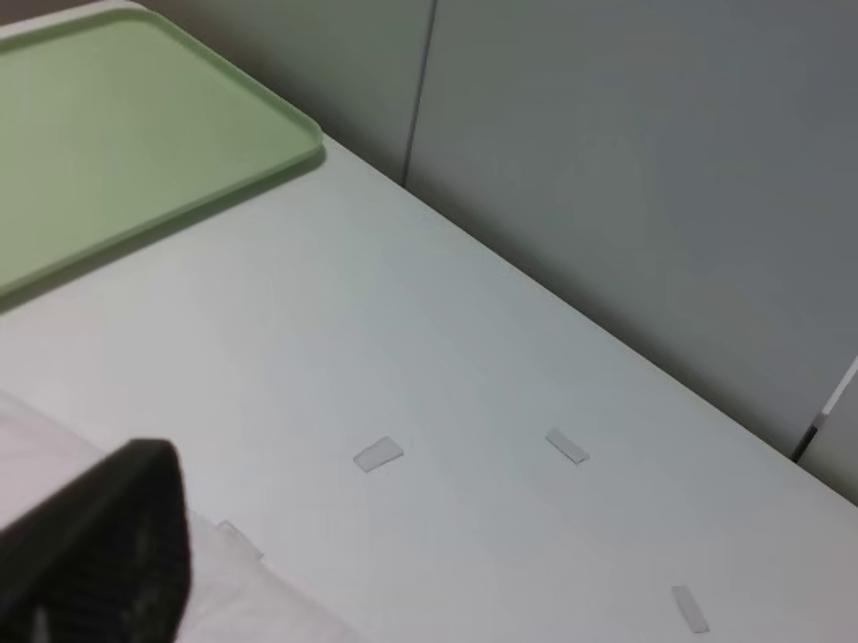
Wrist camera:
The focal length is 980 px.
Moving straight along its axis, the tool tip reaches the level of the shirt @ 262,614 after 28.5 cm.
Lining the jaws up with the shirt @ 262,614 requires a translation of 12.9 cm left and 27.3 cm down.
